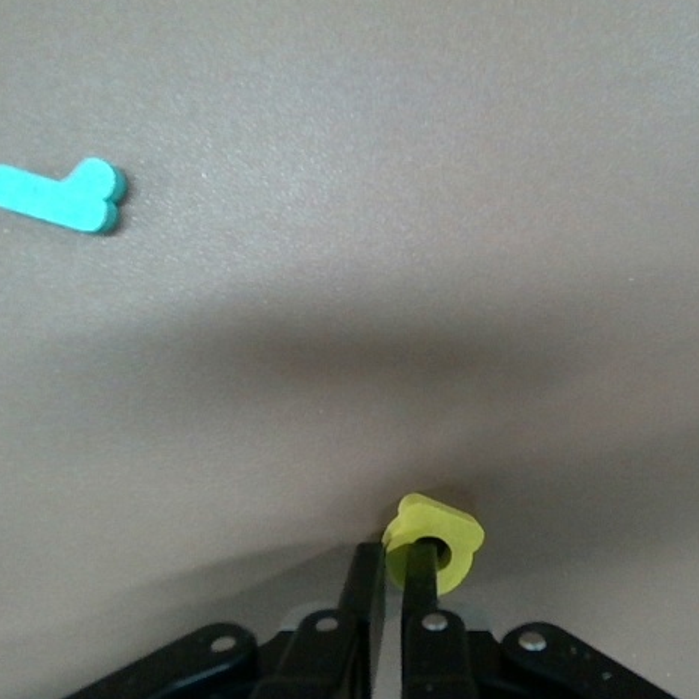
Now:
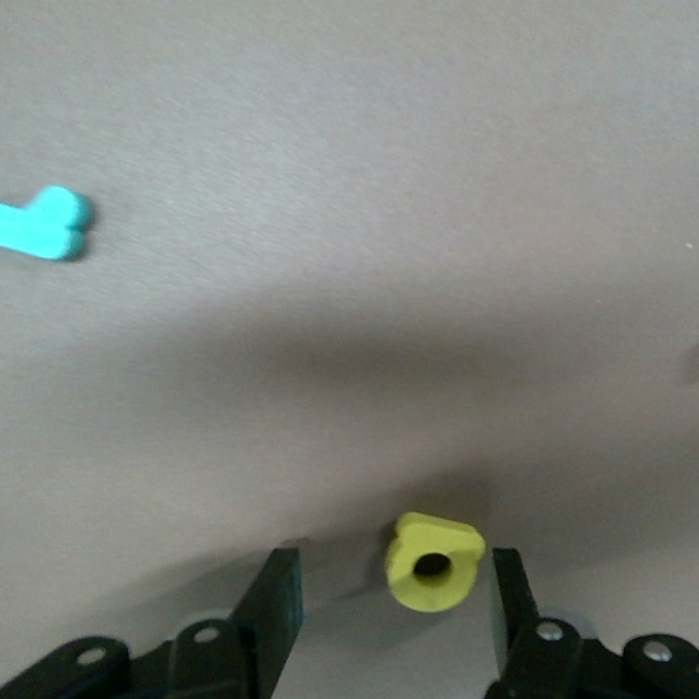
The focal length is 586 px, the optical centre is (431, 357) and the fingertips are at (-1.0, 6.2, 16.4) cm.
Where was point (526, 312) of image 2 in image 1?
[556, 290]
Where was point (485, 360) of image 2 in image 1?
[508, 341]
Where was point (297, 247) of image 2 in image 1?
[331, 222]
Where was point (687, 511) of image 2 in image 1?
out of view
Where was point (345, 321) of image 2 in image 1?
[377, 298]
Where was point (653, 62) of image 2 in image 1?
[688, 36]
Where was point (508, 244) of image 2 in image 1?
[541, 221]
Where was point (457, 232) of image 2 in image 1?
[491, 208]
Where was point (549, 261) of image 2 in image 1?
[581, 238]
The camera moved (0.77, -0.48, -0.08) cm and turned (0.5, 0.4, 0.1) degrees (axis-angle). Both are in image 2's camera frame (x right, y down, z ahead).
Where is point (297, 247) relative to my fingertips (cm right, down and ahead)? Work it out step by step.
Match in image 1: (331, 222)
Lens distortion: small
Corrected for the turn = (331, 222) rotated by (-0.5, -0.4, -0.1) degrees = (327, 227)
Disparity in x = 327 - 297 = 30 px
Pixels from centre = 327 - 431 = -104 px
Depth = (focal length · move right - pixels from centre · move ahead) / disparity = (586 · 0.77 - (-104) · (-0.08)) / 30 = (451.22 - 8.32) / 30 = 442.9 / 30 = 14.8 cm
Right of the camera = (x - centre x) · depth / focal length = (297 - 431) · 14.8 / 586 = -3.4 cm
Down from the camera = (y - centre y) · depth / focal length = (247 - 357) · 14.8 / 586 = -2.8 cm
From the fingertips = (right, down, depth) - fingertips = (-3.4, -2.8, 14.8) - (-1.0, 6.2, 16.4) = (-2.4, -9.0, -1.6) cm
Is that point where the fingertips would close? no
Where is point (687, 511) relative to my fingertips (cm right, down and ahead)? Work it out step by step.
Match in image 1: out of view, so can't triangulate
Depth by eye ≈ 18.3 cm
Right of the camera = (x - centre x) · depth / focal length = (687 - 431) · 18.3 / 586 = 8.0 cm
Down from the camera = (y - centre y) · depth / focal length = (511 - 357) · 18.3 / 586 = 4.8 cm
From the fingertips = (right, down, depth) - fingertips = (8.0, 4.8, 18.3) - (-1.0, 6.2, 16.4) = (9.0, -1.4, 1.9) cm
Is that point where the fingertips would close? no
